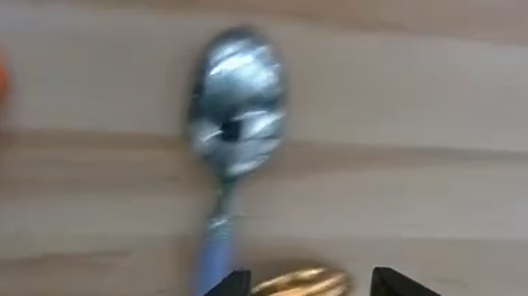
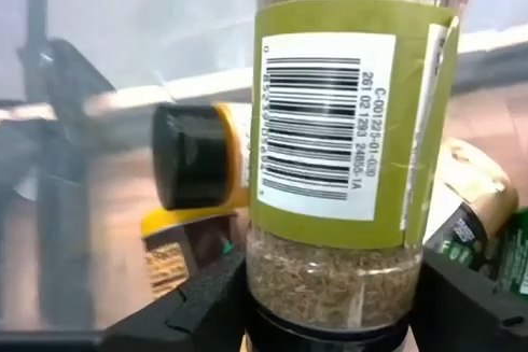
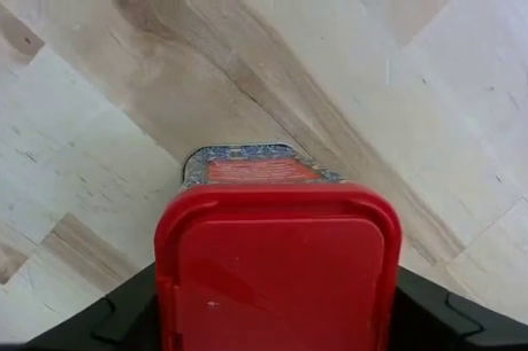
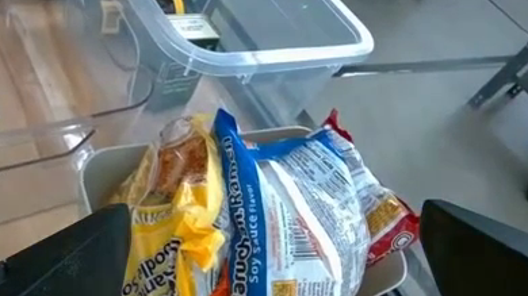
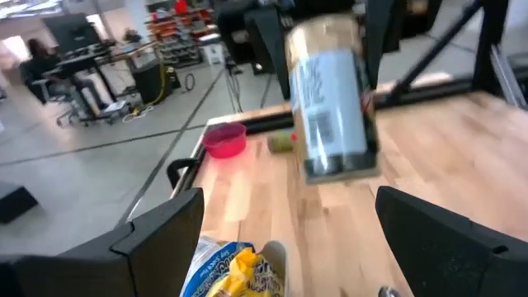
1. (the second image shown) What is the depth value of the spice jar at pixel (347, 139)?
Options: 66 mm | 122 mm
66 mm
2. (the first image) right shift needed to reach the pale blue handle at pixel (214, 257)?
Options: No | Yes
No
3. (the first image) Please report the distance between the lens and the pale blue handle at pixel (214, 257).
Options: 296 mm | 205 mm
205 mm
